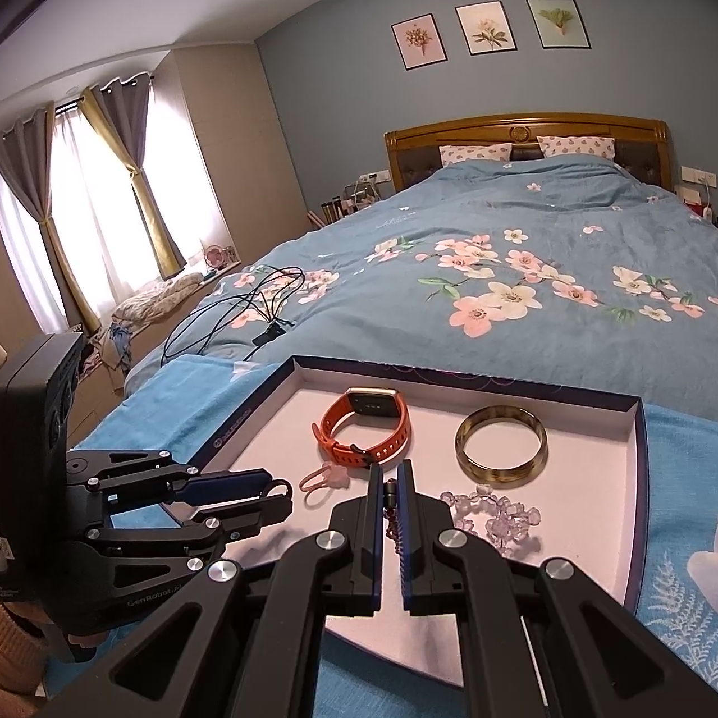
depth at the blue flowered cover @ 558,269 (centimeters) ... 60.6
the orange watch grasp width (centimeters) ... 6.6
range to the orange watch (centimeters) ... 26.5
